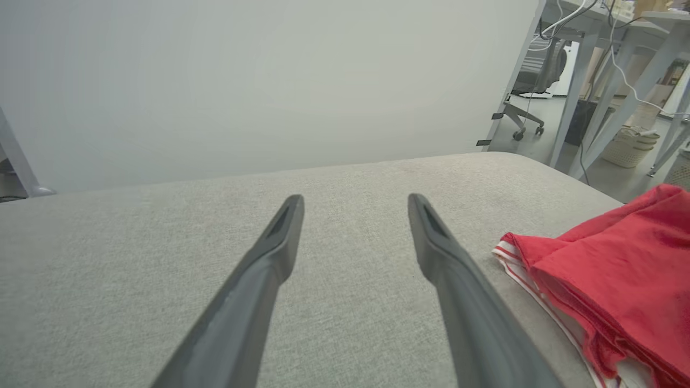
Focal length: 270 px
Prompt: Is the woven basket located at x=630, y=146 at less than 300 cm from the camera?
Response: Yep.

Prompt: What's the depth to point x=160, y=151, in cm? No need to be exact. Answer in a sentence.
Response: Point x=160, y=151 sits 55 cm from the camera.

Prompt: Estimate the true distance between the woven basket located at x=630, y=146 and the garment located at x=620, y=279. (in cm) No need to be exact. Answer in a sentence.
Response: The estimated distance from the garment located at x=620, y=279 to the woven basket located at x=630, y=146 is 201 cm.

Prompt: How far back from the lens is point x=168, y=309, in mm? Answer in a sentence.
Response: Point x=168, y=309 has a depth from the camera of 198 mm.

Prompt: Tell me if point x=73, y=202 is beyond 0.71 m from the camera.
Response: Nope.

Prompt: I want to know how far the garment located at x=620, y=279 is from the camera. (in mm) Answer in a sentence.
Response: The garment located at x=620, y=279 is at a depth of 220 mm.

